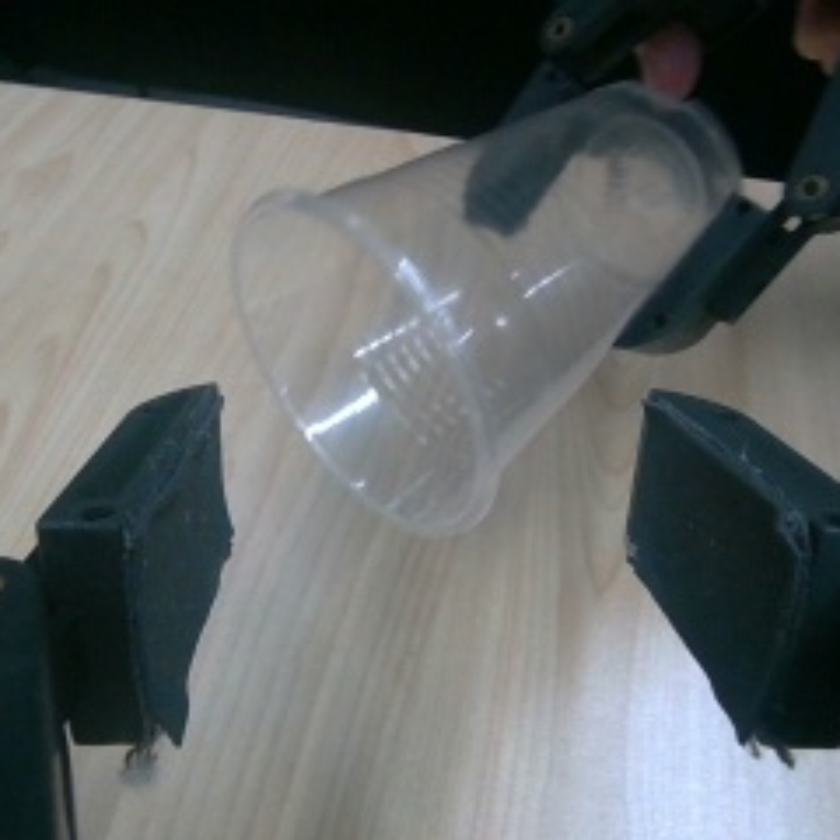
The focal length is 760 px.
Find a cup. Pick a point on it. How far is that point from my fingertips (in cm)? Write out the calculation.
Where the fingertips would meet: pixel (425, 471), depth ≈ 11.4 cm
Cup: pixel (446, 281), depth ≈ 11.3 cm
Ahead = object depth - fingertip depth = 11.3 - 11.4 = -0.1 cm
Right of the fingertips ≈ 0.3 cm
Down from the fingertips ≈ -2.8 cm
Distance = sqrt(ahead^2 + right^2 + down^2) = sqrt((-0.1)^2 + 0.3^2 + (-2.8)^2) = 2.8 cm
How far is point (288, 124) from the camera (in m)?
0.412
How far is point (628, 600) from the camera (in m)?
0.231
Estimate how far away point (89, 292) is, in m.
0.327
